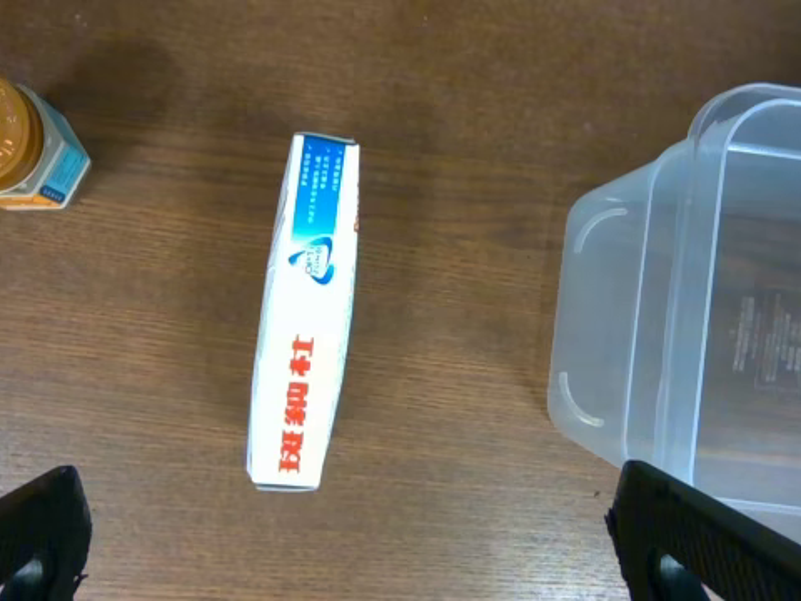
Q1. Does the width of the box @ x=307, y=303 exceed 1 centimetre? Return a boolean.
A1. true

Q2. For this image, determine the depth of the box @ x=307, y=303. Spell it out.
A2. nineteen centimetres

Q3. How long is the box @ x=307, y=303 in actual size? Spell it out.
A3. twelve centimetres

